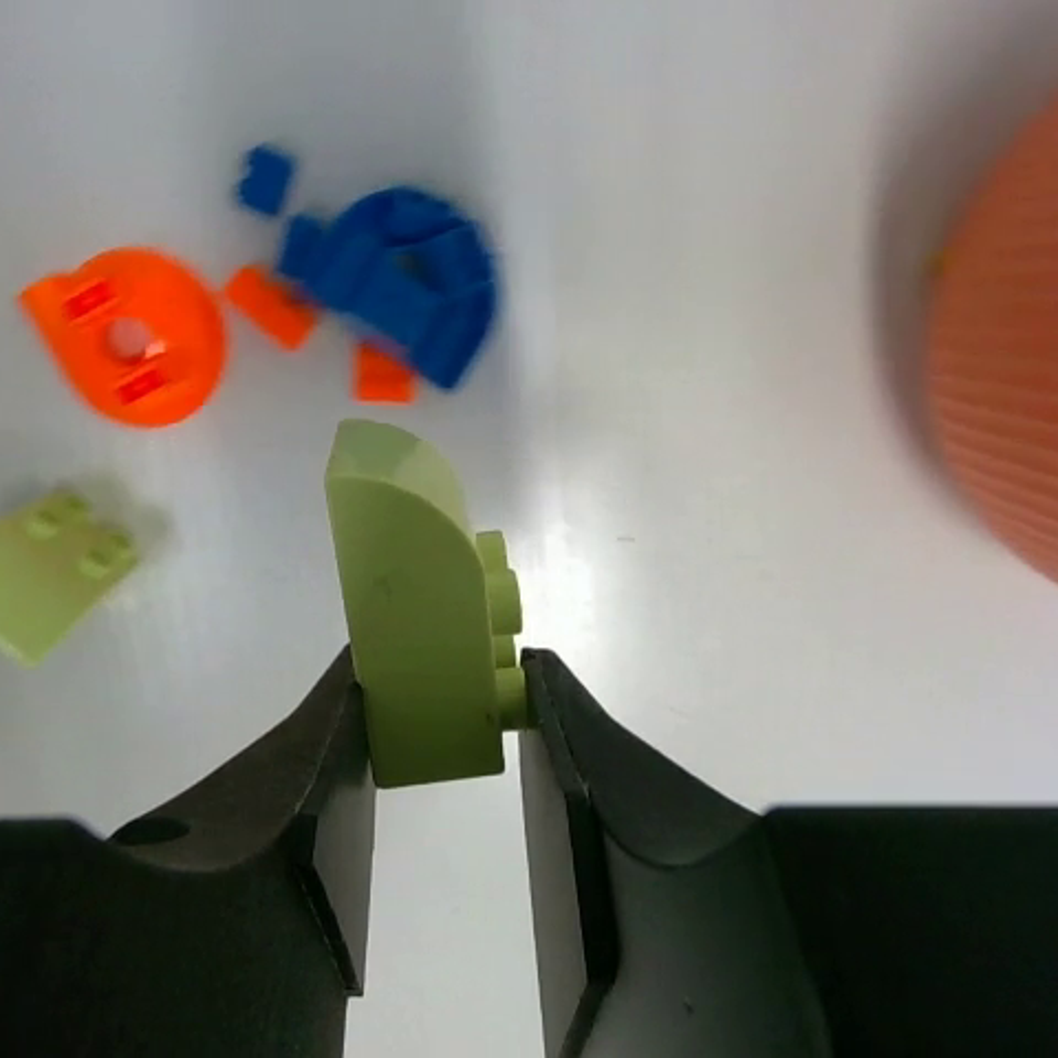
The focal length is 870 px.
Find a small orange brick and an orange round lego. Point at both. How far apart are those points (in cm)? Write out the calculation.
Small orange brick: pixel (276, 309), depth ≈ 22.6 cm
Orange round lego: pixel (128, 325), depth ≈ 22.7 cm
Offset across the image ≈ 3.9 cm
Depth offset = 22.7 - 22.6 = 0.1 cm
Straight-line distance = √(offset across the image² + depth offset²) = √(3.9² + 0.1²) = 3.9 cm
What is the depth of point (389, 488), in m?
0.121
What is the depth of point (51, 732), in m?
0.262
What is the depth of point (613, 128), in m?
0.221
